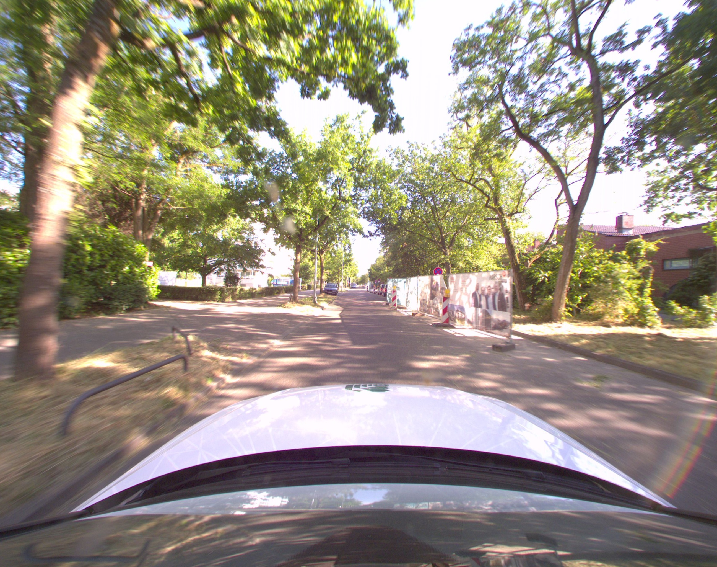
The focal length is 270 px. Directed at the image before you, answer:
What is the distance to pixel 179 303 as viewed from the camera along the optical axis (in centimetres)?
1431

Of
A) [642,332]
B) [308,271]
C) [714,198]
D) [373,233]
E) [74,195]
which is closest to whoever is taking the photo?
[74,195]

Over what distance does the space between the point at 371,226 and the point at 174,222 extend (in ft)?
50.4

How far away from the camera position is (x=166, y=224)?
46.5 feet

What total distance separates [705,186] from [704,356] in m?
11.1

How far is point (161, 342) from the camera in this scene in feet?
18.8

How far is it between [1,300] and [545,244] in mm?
18471

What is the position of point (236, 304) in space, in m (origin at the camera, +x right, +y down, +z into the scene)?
(-7.67, 1.32, 16.15)

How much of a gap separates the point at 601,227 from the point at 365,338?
31.4 m

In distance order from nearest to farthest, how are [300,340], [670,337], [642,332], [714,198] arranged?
[300,340]
[670,337]
[642,332]
[714,198]

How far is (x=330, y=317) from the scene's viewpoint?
40.1 ft

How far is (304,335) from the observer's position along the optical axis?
8075 millimetres

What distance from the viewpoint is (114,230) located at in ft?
33.4

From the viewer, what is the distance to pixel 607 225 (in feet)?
94.5

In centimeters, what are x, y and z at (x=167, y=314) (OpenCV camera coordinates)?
(-752, 123, 1030)

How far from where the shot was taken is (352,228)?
89.1 feet

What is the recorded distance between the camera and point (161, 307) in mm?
11881

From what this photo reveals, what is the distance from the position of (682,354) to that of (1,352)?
13512 millimetres

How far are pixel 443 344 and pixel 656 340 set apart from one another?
19.8ft

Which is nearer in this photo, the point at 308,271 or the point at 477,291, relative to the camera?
the point at 477,291

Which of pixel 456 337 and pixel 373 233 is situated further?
pixel 373 233

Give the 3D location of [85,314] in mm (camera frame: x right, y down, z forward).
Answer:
(-9184, 1078, 8876)

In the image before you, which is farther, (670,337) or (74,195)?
(670,337)
